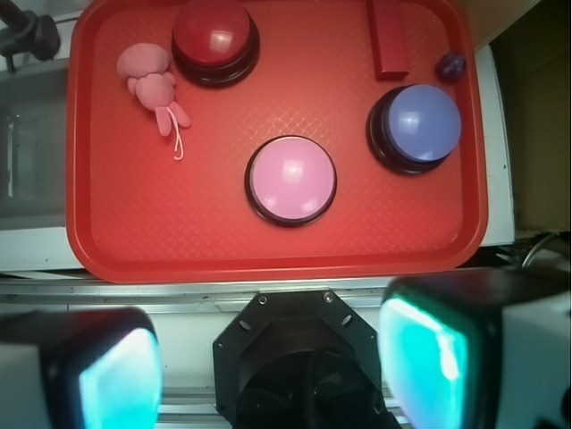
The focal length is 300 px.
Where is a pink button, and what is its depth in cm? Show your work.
Pixel: (290, 173)
Endpoints: (291, 136), (291, 225)
Apparent size = 225 − 136 = 89 px
Actual size ≈ 7.7 cm
Distance = focal length × actual size / apparent size = 300 × 7.7 / 89 = 26.0 cm
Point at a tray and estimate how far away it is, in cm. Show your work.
Pixel: (154, 218)
Endpoints: (68, 141), (483, 141)
Apparent size = 483 − 68 = 415 px
Actual size ≈ 40.0 cm
Distance = focal length × actual size / apparent size = 300 × 40.0 / 415 = 28.9 cm
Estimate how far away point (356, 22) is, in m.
0.291
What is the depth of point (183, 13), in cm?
25.2
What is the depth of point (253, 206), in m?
0.282
